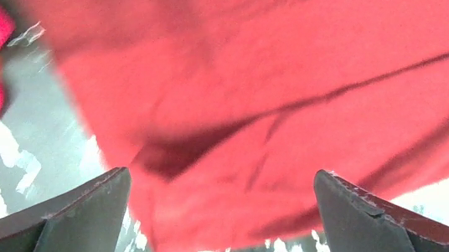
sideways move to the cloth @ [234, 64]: 8 millimeters to the right.
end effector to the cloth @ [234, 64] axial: 111 millimeters.
